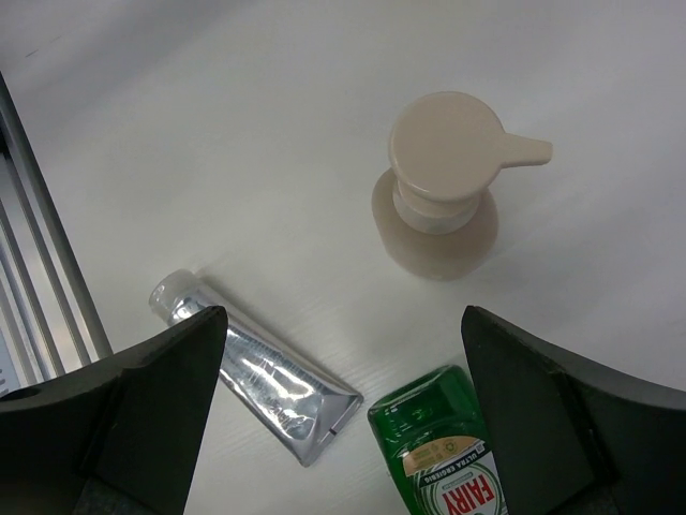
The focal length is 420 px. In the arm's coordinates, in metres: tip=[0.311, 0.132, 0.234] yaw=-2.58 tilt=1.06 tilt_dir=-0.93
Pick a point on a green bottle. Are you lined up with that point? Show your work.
Green bottle: at (430, 428)
Spot straight below the gripper: (381, 330)
Error right in the picture: about 0.037 m
Error up in the picture: about -0.073 m
Picture right, in the arm's axes = (cos(yaw), sin(yaw)) = (cos(-2.58), sin(-2.58)) = (-0.846, -0.533)
Picture up, in the arm's axes = (-sin(yaw), cos(yaw)) = (0.533, -0.846)
Move = error right * picture right + error up * picture up = 0.037 * (-0.846, -0.533) + (-0.073) * (0.533, -0.846) = (-0.070, 0.042) m
New position = tip + move = (0.311, 0.132) + (-0.070, 0.042) = (0.241, 0.174) m
Length of the move = sqrt((-0.070)^2 + 0.042^2) = 0.082 m
Lined up (within 0.02 m)? 0.082 >= 0.02, so no
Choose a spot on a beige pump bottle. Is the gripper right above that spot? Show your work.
Beige pump bottle: at (434, 211)
Spot straight below the gripper: (381, 330)
Error right in the picture: about 0.038 m
Error up in the picture: about 0.053 m
Picture right, in the arm's axes = (cos(yaw), sin(yaw)) = (cos(-2.58), sin(-2.58)) = (-0.846, -0.533)
Picture up, in the arm's axes = (-sin(yaw), cos(yaw)) = (0.533, -0.846)
Move = error right * picture right + error up * picture up = 0.038 * (-0.846, -0.533) + 0.053 * (0.533, -0.846) = (-0.004, -0.065) m
New position = tip + move = (0.311, 0.132) + (-0.004, -0.065) = (0.307, 0.067) m
Length of the move = sqrt((-0.004)^2 + (-0.065)^2) = 0.065 m
Lined up (within 0.02 m)? 0.065 >= 0.02, so no
